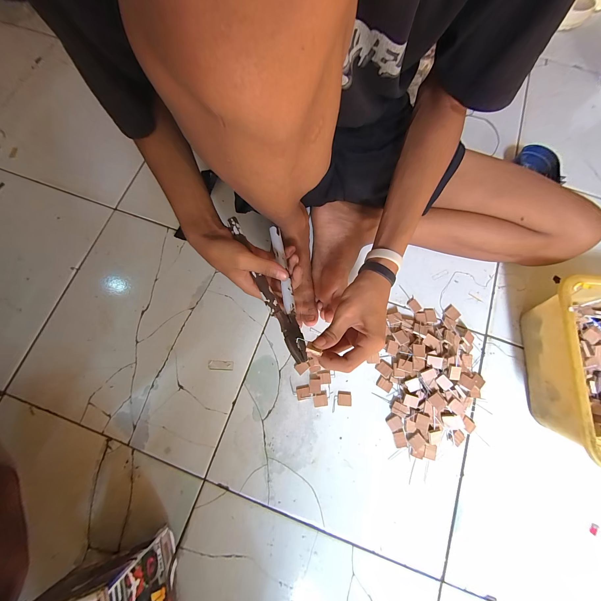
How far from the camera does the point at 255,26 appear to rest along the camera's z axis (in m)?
0.086

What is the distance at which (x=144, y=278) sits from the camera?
0.515 metres

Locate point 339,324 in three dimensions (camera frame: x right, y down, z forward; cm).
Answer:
(4.8, 2.9, 31.7)

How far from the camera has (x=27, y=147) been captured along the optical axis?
588mm

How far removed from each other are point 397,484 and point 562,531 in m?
0.275

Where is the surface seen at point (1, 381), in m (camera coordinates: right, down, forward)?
(-0.547, 0.149, 0.468)

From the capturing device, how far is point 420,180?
323 millimetres

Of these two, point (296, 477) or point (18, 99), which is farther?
point (18, 99)

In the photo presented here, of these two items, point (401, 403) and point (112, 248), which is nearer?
point (401, 403)

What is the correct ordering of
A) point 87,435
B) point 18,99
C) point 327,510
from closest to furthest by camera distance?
point 327,510
point 87,435
point 18,99

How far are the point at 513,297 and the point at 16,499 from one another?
3.098 ft

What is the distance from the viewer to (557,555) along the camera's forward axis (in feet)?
1.319

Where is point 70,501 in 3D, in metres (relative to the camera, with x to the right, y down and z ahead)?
(-0.386, 0.337, 0.430)

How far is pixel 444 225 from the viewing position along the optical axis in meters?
0.489

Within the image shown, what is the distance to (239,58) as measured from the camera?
0.299ft

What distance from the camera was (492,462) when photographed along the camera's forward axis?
435mm

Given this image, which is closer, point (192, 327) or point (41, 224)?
point (192, 327)

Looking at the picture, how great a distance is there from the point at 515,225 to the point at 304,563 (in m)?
0.656

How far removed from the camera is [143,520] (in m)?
0.415

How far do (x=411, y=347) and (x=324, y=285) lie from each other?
19.3cm

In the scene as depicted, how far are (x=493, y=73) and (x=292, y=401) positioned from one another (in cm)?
49.7

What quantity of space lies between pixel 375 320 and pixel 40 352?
609mm

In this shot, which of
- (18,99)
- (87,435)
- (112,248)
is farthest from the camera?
(18,99)
